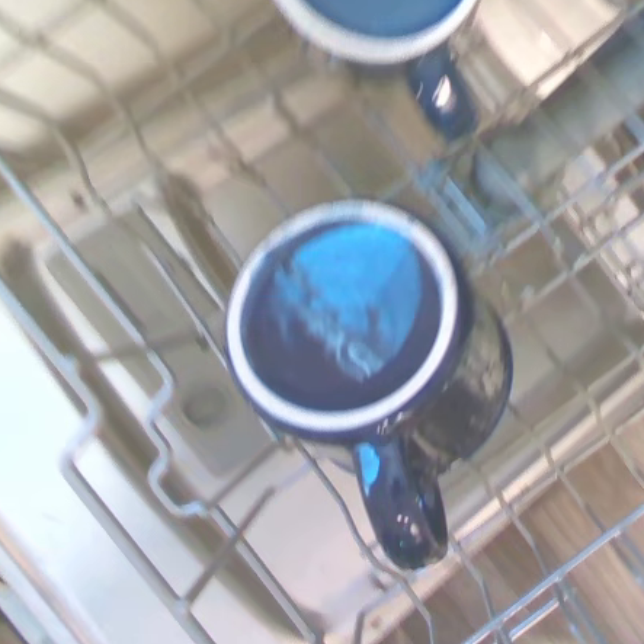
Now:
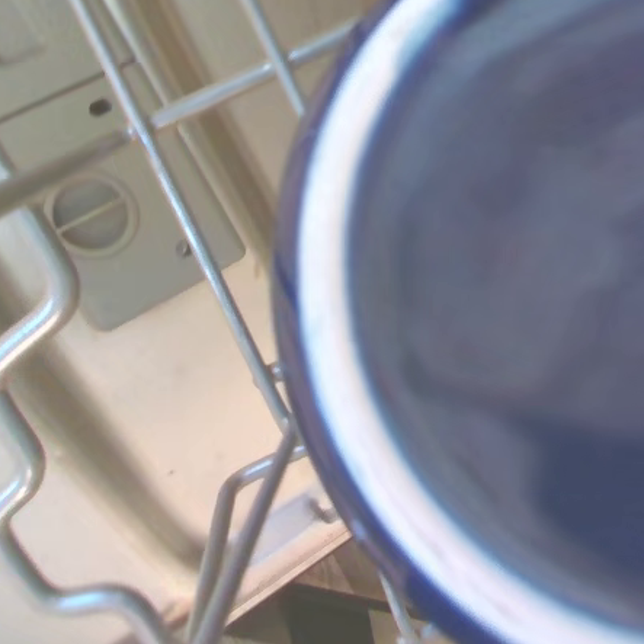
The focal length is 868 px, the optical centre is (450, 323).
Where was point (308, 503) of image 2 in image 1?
[373, 584]
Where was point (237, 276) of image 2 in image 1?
hidden
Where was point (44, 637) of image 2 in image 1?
out of view
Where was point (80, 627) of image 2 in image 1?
out of view
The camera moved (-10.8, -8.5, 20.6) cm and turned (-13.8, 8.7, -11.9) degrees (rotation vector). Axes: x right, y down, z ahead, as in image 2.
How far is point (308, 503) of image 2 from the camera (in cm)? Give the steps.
Match in image 1: (373, 584)
Lens distortion: small
Without the rotation = (373, 584) rotated by (13.8, -8.7, 11.9) degrees = (213, 338)
Shift in y = 338 - 503 = -165 px
Pixels from centre = 338 - 323 = 15 px
Depth = (focal length · move down - pixels from centre · move ahead) / shift = (868 · (-8.5) - 15 · 20.6) / (-165) = (-7378 - 309) / (-165) = -7687 / (-165) = 46.6 cm
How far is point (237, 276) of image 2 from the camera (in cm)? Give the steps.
Match in image 1: hidden, so can't triangulate
Depth by eye ≈ 43.4 cm
